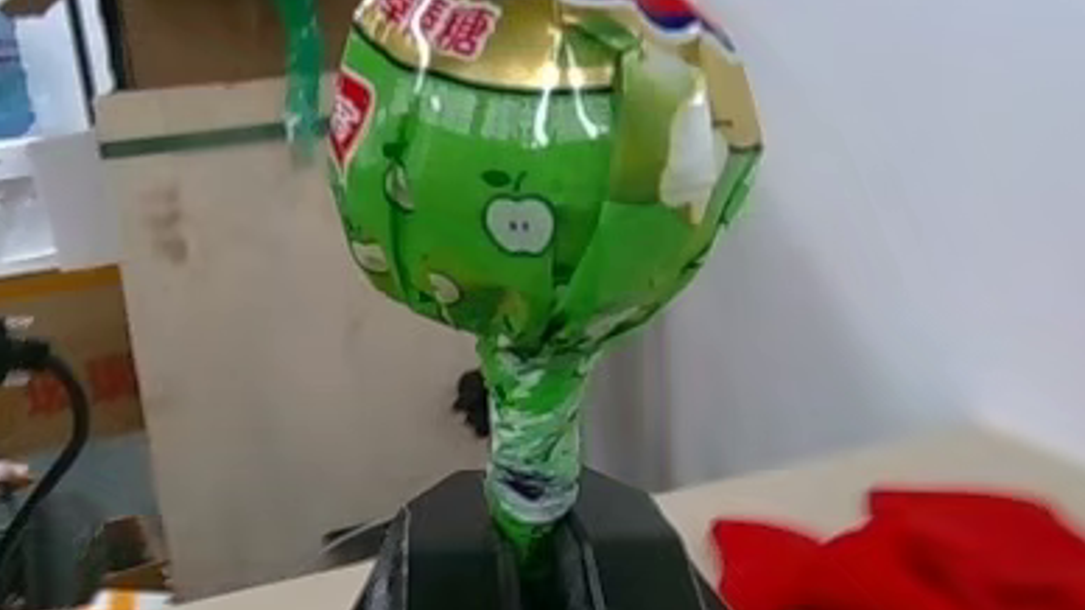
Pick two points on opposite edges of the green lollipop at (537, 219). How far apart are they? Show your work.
Physical size ≈ 2.7 cm
Edge pixels: (395, 297), (751, 104)
Size in the image = √((751 − 395)² + (297 − 104)²) = 405 px
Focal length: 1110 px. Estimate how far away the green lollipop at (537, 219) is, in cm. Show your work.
Depth = focal length × physical size / size in the image = 1110 × 2.7 / 405 = 7.4 cm
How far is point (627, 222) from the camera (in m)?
0.070
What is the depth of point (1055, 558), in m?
0.577
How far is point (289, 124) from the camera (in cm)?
99.4
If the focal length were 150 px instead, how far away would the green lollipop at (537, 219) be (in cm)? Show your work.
Depth = focal length × physical size / size in the image = 150 × 2.7 / 405 = 1.0 cm
